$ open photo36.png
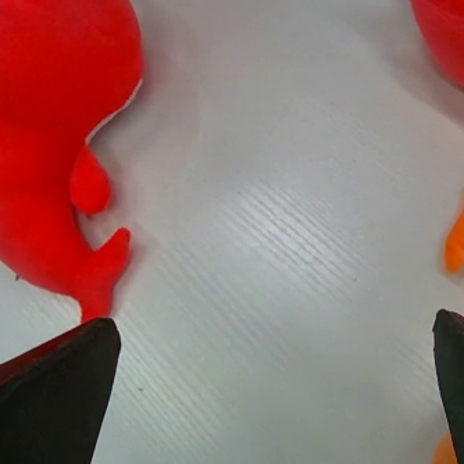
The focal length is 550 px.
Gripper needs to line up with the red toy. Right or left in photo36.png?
Left
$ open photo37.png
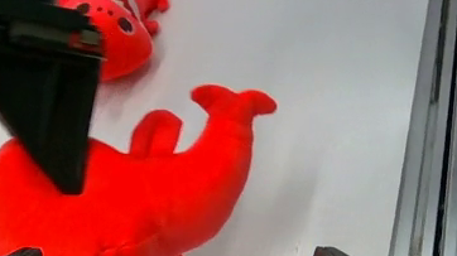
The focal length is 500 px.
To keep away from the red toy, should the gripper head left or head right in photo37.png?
Right
